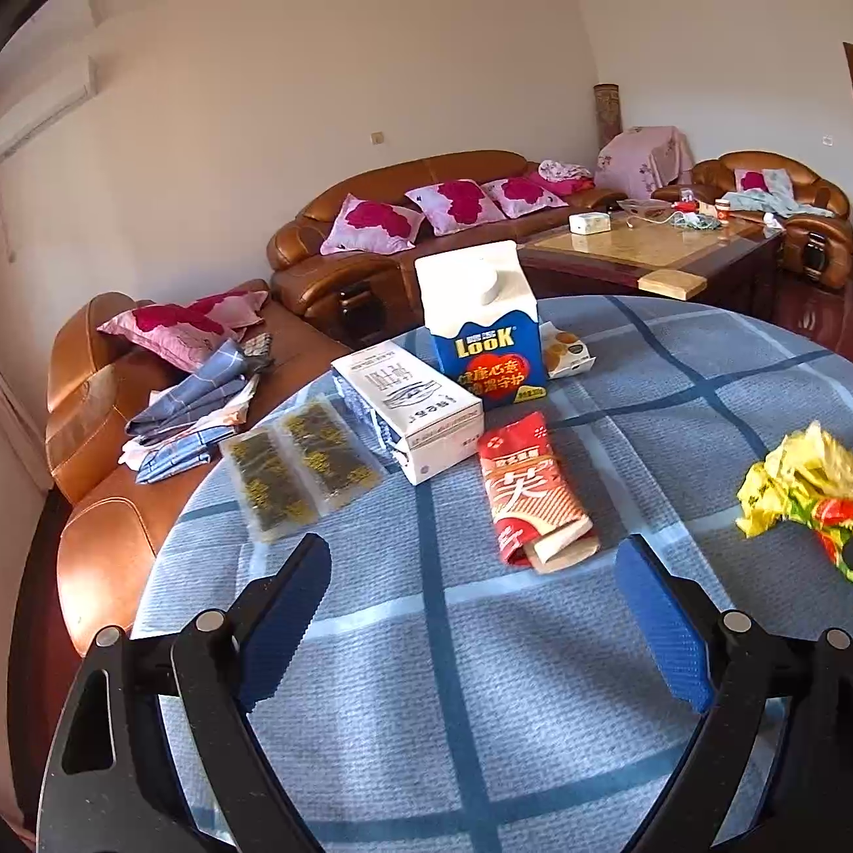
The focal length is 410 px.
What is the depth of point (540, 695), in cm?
12.9
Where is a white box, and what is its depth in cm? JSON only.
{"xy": [407, 407], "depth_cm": 23.8}
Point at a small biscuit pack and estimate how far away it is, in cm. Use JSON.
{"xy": [567, 352], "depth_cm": 28.9}
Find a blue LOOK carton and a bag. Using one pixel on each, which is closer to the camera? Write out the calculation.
Blue LOOK carton: at (485, 329), depth ~ 25.3 cm
Bag: at (800, 479), depth ~ 14.4 cm
Comparison: 14.4 < 25.3
Closer to the camera: bag
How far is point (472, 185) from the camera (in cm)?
210.5
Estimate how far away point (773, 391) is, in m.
0.230
